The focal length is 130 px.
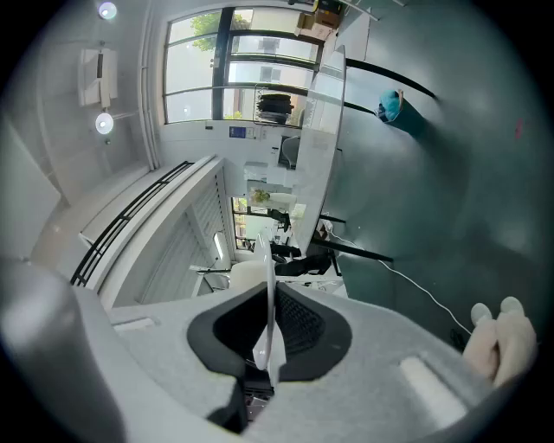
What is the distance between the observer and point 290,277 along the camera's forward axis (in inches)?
52.94

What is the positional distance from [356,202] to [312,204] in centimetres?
96.5

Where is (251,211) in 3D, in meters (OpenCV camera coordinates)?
(-0.963, -0.354, 5.452)

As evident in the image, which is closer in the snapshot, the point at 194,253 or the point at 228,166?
the point at 194,253

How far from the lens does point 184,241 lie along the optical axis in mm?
2594

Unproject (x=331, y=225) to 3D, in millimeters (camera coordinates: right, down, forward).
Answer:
(847, 80, 1831)

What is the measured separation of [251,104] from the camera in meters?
2.803

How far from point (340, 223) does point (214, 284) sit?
504.5 cm

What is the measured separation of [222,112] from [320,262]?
426.7 cm

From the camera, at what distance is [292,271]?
4.845ft

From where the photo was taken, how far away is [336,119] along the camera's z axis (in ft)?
1.463

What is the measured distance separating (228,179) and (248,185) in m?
0.878

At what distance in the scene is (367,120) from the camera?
1036 mm

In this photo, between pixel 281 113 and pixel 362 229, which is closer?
pixel 362 229

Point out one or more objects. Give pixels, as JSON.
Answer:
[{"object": "plate", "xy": [270, 303]}]

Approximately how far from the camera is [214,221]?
4.282m

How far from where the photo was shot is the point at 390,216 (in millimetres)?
842

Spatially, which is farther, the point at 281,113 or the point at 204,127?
the point at 204,127
